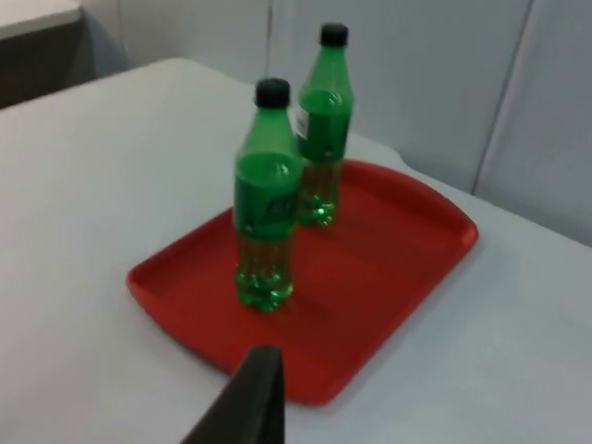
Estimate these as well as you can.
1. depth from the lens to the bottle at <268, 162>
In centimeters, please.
~52.7 centimeters
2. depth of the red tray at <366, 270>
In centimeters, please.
~69.7 centimeters
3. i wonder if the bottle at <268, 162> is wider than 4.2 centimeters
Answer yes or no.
yes
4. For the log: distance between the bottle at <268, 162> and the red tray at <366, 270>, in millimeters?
~223 millimeters
